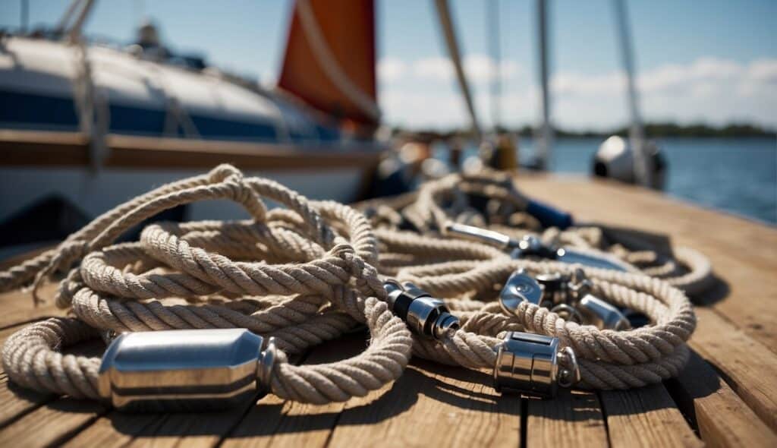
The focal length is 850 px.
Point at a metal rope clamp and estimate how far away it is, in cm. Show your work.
Position in the image: (534, 247)
Endpoints: (445, 227), (627, 269)
Size in pixels = sqrt((627 - 445)**2 + (269 - 227)**2) = 187 px
True size ~ 18.0 cm
Depth = focal length * true size / size in pixels = 850 * 18.0 / 187 = 81.8 cm
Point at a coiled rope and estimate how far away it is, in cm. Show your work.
Position in the image: (520, 222)
Endpoints: (364, 203), (709, 272)
Size in pixels = sqrt((709 - 364)**2 + (272 - 203)**2) = 352 px
True size ~ 45.3 cm
Depth = focal length * true size / size in pixels = 850 * 45.3 / 352 = 109.4 cm
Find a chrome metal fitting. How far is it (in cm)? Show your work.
Position in the image: (186, 369)
Endpoints: (100, 377), (274, 361)
Size in pixels = sqrt((274 - 100)**2 + (377 - 361)**2) = 175 px
True size ~ 11.0 cm
Depth = focal length * true size / size in pixels = 850 * 11.0 / 175 = 53.4 cm
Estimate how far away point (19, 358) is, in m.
0.58
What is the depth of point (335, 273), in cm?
62.5
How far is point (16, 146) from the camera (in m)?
1.37
